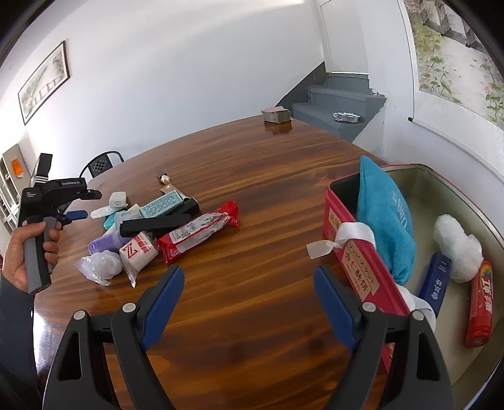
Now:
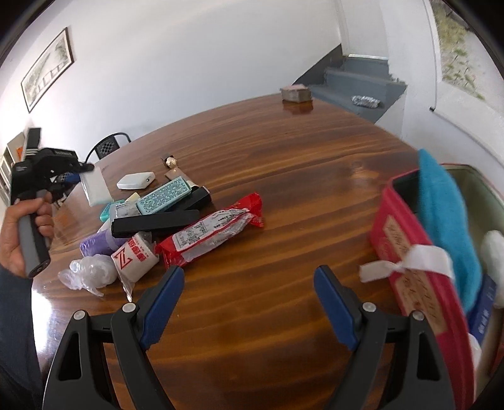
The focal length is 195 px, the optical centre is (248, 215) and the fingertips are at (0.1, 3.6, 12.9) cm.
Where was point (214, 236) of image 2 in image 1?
[201, 232]
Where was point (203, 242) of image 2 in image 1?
[192, 236]
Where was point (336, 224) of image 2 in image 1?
[297, 221]
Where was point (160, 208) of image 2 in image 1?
[159, 214]
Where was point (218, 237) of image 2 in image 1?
[204, 232]
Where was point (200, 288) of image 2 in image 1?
[190, 271]
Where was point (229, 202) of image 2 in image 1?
[213, 208]
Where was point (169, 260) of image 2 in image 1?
[167, 251]
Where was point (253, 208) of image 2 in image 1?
[231, 212]
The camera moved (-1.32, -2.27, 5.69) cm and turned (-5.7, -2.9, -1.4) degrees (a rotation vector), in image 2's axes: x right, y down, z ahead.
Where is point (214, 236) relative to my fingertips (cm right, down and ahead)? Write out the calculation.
Match in image 1: (201, 232)
Lens distortion: small
With the camera's turn undone = (201, 232) rotated by (5.7, 2.9, 1.4) degrees = (211, 211)
Shift in y = 211 - 236 = -25 px
Pixels from centre = 211 - 215 = -4 px
Depth = (focal length * move down - pixels from centre * move ahead) / shift = (195 * (-2.27) - (-4) * 5.69) / (-25) = (-442.65 - (-22.76)) / (-25) = -419.89 / (-25) = 16.8 cm
Right of the camera = (x - centre x) * depth / focal length = (214 - 248) * 16.8 / 195 = -2.9 cm
Down from the camera = (y - centre y) * depth / focal length = (236 - 215) * 16.8 / 195 = 1.8 cm
From the fingertips = (right, down, depth) - fingertips = (-2.9, 1.8, 16.8) - (0.1, 3.6, 12.9) = (-3.0, -1.8, 3.9) cm
If I closed now, would that point be between the fingertips? no
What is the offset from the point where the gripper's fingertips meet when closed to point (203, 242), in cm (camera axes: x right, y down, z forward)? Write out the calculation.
Match in image 1: (192, 236)
Lens distortion: small
With the camera's turn undone = (192, 236) rotated by (5.7, 2.9, 1.4) degrees = (203, 215)
Shift in y = 215 - 242 = -27 px
Pixels from centre = 215 - 215 = 0 px
Depth = (focal length * move down - pixels from centre * move ahead) / shift = (195 * (-2.27) - 0 * 5.69) / (-27) = (-442.65 - 0) / (-27) = -442.65 / (-27) = 16.4 cm
Right of the camera = (x - centre x) * depth / focal length = (203 - 248) * 16.4 / 195 = -3.8 cm
Down from the camera = (y - centre y) * depth / focal length = (242 - 215) * 16.4 / 195 = 2.3 cm
From the fingertips = (right, down, depth) - fingertips = (-3.8, 2.3, 16.4) - (0.1, 3.6, 12.9) = (-3.9, -1.3, 3.5) cm
If I closed now, would that point be between the fingertips? no
